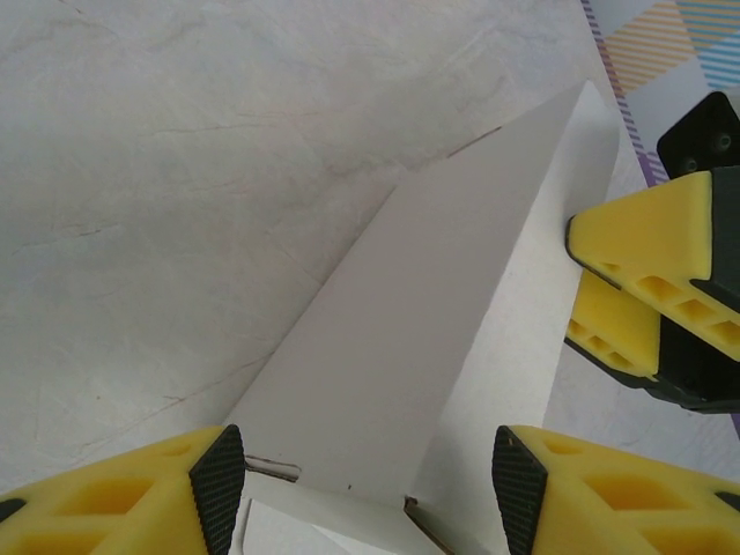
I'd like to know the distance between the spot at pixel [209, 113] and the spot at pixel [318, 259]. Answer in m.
0.095 m
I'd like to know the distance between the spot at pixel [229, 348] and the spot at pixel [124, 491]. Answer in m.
0.140 m
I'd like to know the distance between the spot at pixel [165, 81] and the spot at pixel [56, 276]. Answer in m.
0.112 m
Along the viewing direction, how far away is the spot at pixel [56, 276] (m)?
0.179 m
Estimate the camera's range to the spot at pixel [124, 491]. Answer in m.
0.073 m
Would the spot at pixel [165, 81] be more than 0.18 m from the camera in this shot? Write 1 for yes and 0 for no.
1
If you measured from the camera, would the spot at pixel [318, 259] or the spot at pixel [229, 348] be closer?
the spot at pixel [229, 348]
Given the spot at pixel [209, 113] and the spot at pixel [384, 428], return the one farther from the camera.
the spot at pixel [209, 113]
